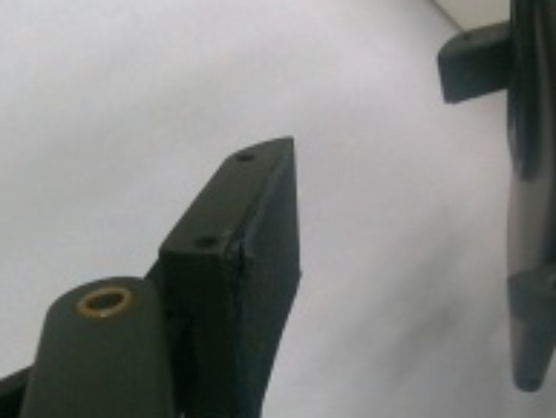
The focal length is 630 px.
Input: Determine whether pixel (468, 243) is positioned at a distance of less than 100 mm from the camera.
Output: No
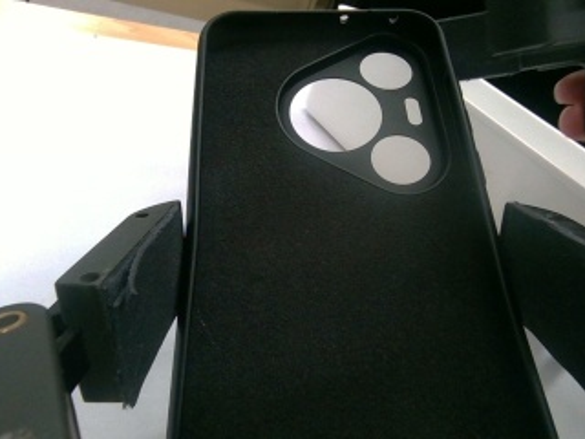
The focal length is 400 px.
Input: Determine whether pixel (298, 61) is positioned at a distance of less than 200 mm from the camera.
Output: Yes
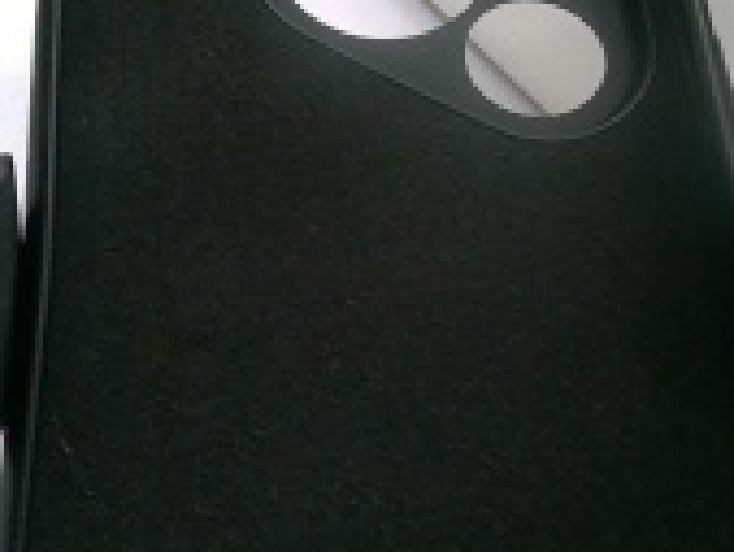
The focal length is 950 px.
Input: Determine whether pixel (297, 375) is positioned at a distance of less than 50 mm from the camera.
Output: No
